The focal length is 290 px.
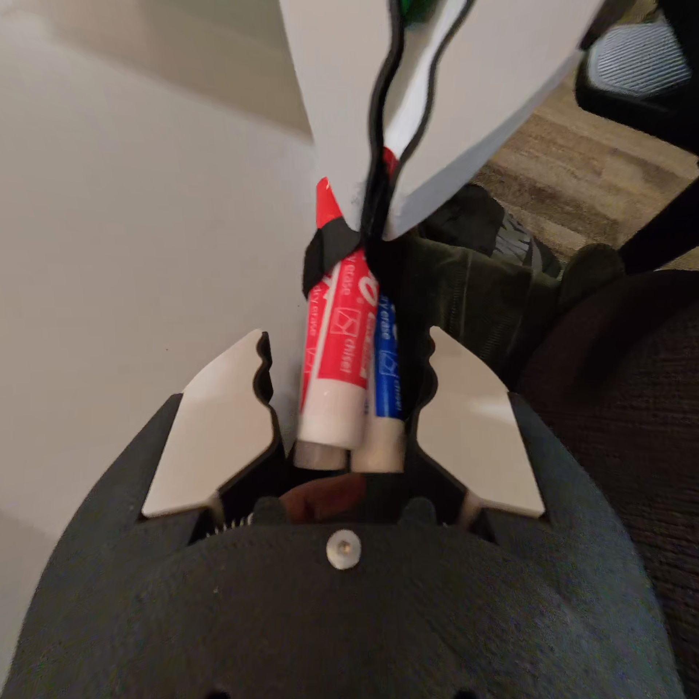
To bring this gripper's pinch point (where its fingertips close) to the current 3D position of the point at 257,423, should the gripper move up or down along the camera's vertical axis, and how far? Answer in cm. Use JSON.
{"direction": "down", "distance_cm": 2.9}

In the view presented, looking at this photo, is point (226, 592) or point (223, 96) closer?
point (226, 592)

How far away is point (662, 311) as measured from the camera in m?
0.178

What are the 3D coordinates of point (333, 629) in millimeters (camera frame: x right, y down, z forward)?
(-2, 40, 41)

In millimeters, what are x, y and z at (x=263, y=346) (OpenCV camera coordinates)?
(-34, -1, 115)

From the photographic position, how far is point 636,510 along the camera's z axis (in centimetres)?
13.4

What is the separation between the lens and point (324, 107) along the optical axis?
0.070m

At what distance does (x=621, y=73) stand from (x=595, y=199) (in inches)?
52.10

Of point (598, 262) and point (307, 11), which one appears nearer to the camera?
point (307, 11)

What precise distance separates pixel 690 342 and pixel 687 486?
69mm

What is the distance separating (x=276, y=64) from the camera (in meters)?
0.226

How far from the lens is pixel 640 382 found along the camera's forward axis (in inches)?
5.85

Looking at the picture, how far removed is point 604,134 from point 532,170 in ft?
1.407

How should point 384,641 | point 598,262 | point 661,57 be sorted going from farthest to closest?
point 598,262, point 661,57, point 384,641

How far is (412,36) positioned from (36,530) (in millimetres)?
419

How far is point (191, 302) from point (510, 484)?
17.7 centimetres

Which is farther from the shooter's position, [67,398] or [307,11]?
[67,398]

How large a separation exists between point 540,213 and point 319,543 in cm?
140.5

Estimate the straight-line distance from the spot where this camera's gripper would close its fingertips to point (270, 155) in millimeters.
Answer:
150

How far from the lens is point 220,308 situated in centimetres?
17.3

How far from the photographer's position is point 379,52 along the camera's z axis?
0.062 metres

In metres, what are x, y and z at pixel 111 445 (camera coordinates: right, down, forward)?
(-0.121, 0.049, 0.149)

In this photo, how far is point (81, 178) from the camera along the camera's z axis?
186 mm

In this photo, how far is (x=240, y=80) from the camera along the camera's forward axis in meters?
0.219

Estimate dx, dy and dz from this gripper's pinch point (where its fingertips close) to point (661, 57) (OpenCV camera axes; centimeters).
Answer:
(19.8, -17.5, 4.0)

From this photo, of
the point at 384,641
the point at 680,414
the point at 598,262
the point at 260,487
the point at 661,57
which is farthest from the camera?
the point at 598,262

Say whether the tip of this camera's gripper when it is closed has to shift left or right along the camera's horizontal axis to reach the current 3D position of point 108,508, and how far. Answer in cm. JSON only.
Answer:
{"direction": "left", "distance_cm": 4.7}
